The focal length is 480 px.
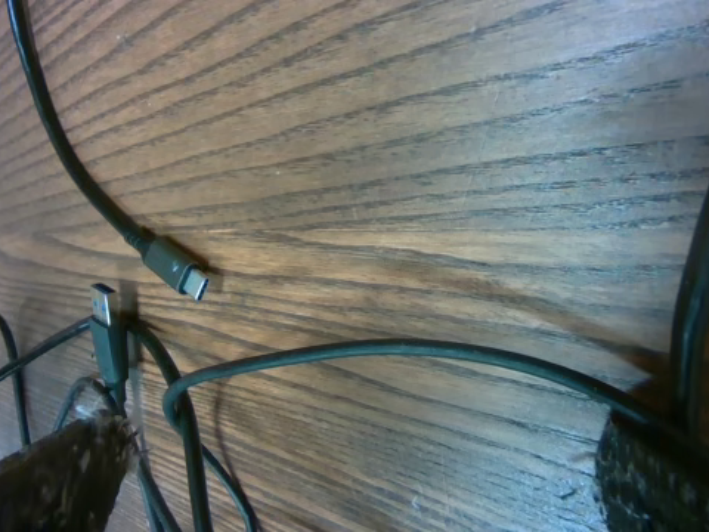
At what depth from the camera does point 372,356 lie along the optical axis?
0.125 metres

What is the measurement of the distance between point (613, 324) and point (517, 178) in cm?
3.4

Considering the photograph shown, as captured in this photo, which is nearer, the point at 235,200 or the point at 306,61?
the point at 306,61

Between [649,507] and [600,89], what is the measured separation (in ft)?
0.239

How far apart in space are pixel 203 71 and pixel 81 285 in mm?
117

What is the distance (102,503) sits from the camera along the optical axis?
0.286 ft

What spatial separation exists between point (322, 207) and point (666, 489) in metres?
0.092

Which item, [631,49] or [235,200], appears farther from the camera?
[235,200]

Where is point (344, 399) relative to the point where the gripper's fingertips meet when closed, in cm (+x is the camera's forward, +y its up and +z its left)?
(3.9, -0.3, 0.5)

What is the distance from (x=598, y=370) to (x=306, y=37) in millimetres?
99

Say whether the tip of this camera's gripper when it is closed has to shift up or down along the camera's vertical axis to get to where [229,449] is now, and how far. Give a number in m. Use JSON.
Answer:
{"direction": "down", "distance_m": 0.031}

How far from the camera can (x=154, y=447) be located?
0.201 m

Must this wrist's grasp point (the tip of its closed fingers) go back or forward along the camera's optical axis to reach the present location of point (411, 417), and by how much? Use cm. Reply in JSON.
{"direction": "forward", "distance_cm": 2.7}

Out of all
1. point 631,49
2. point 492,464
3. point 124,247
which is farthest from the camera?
point 124,247

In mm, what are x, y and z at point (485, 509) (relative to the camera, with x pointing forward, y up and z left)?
(116, -59, -32)

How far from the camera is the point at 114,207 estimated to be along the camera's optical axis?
0.582 feet

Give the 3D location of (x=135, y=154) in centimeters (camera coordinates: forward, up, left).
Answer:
(16.4, 3.8, 7.4)

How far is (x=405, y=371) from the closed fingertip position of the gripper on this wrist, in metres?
0.028

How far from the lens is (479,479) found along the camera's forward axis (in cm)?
11.5

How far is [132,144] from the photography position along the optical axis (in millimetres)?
164

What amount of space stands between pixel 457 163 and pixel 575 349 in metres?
0.045

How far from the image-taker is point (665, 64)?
77 millimetres

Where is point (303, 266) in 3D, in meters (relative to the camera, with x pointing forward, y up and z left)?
(0.132, 0.000, 0.014)

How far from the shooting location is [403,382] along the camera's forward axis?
0.121 metres

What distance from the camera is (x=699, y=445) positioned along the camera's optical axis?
79 mm

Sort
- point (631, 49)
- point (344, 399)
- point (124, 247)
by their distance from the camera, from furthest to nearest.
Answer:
point (124, 247)
point (344, 399)
point (631, 49)

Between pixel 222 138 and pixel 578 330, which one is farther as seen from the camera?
pixel 222 138
